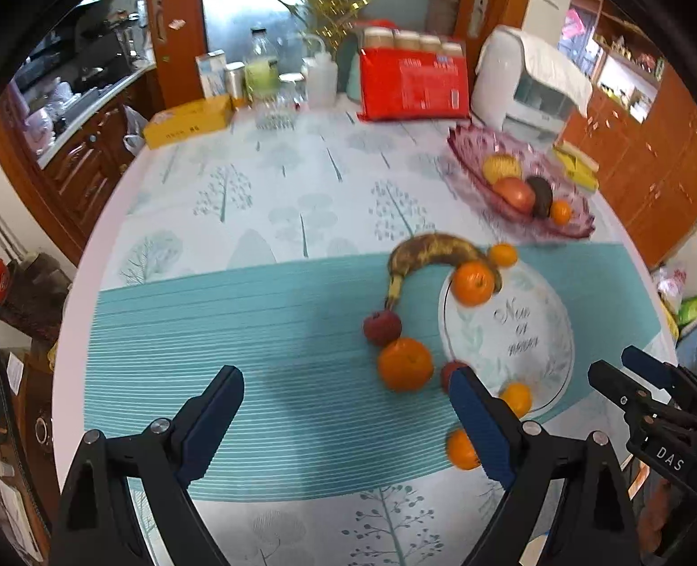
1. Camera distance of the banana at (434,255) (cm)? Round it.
About 28 centimeters.
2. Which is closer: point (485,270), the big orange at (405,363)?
The big orange at (405,363).
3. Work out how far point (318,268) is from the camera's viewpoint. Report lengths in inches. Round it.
About 11 inches.
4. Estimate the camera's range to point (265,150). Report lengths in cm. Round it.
About 40 centimeters.
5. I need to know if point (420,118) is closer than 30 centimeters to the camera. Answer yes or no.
No.
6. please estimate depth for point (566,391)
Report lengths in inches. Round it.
About 9 inches.
